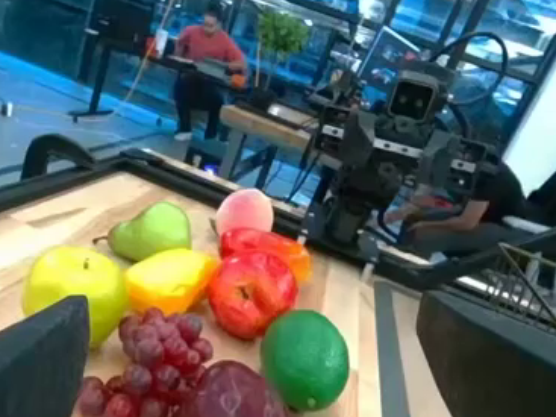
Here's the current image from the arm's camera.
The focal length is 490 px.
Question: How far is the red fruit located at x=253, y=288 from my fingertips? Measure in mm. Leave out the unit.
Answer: 328

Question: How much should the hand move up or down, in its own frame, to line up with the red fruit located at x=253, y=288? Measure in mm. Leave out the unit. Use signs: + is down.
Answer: 141

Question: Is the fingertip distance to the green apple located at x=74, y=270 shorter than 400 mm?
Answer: Yes.

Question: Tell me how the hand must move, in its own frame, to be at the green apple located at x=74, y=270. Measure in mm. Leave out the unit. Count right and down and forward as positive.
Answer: -107, 92, 226

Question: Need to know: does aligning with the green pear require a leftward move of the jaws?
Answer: Yes.

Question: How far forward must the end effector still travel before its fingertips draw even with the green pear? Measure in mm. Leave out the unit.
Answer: 376

